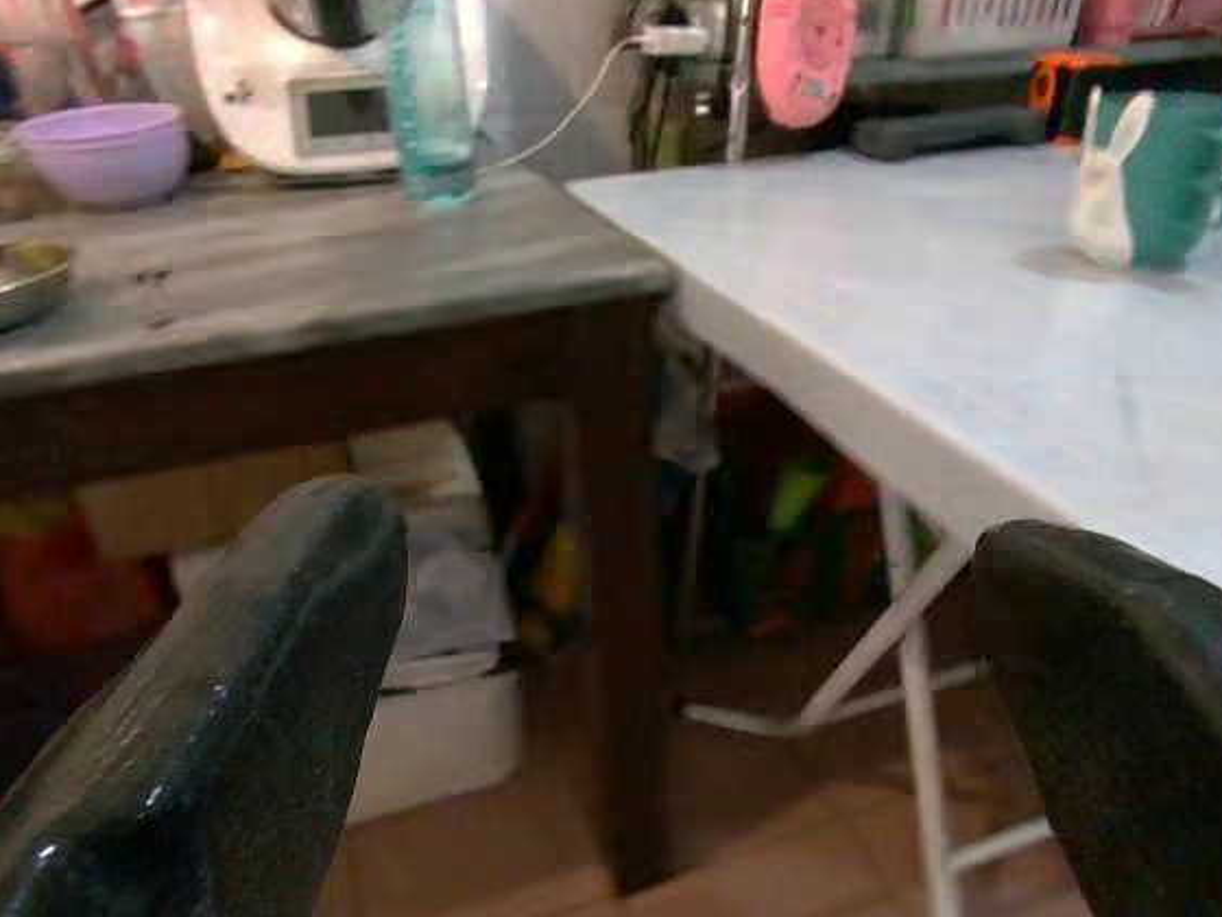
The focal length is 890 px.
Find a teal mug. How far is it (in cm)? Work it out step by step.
Location: (1166, 158)
Edges: (1158, 268), (1177, 92)
Apparent span = sqrt((1177 - 1158)**2 + (268 - 92)**2) = 177 px
Real span ~ 9.8 cm
Depth = focal length * real span / apparent span = 890 * 9.8 / 177 = 49.3 cm
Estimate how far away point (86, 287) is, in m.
0.623
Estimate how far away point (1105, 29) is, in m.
1.033
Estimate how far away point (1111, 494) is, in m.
0.317
